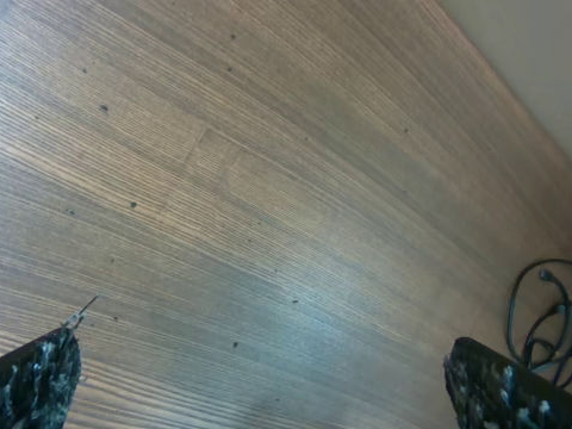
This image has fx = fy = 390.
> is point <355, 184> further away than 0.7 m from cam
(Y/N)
N
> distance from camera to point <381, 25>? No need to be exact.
0.43 m
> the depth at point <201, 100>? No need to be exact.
0.34 m
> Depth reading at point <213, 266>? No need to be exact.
0.36 m
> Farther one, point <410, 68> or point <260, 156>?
Point <410, 68>
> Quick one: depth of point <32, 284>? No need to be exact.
0.29 m
